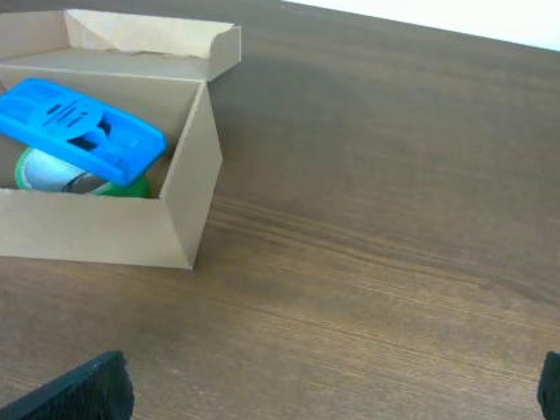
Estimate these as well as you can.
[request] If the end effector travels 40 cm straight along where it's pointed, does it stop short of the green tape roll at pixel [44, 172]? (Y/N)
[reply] N.
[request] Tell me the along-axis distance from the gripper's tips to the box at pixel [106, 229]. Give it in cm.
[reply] Roughly 22.0 cm.
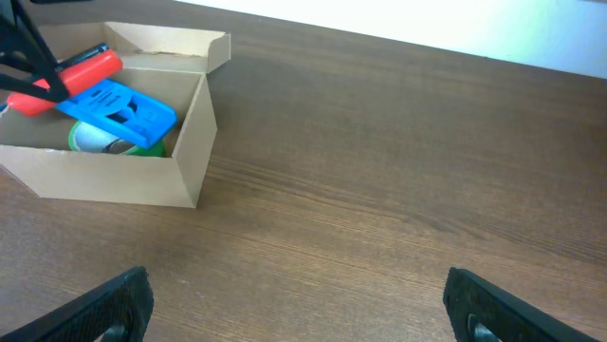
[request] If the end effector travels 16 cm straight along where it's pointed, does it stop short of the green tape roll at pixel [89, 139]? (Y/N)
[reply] Y.
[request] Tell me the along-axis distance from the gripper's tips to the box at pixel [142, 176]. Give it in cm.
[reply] Roughly 21.5 cm.
